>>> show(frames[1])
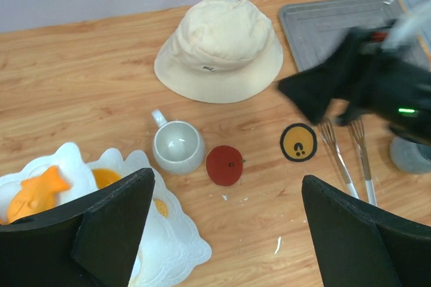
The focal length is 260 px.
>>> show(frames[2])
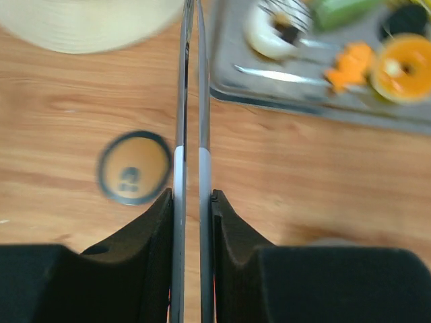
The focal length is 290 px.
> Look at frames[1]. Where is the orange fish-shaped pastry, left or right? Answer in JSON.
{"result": "left"}
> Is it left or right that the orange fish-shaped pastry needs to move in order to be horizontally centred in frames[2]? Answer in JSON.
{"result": "left"}
